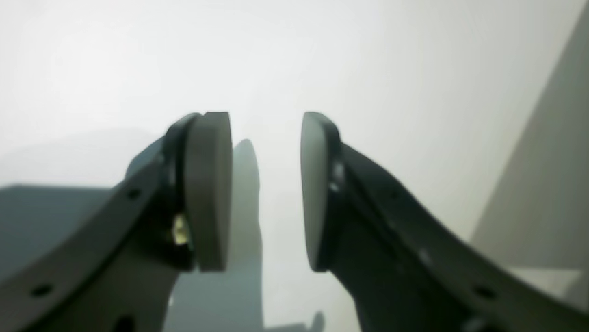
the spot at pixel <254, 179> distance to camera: 15.0 centimeters
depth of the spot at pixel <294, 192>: 15.9 centimeters
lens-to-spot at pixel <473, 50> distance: 21.9 centimeters
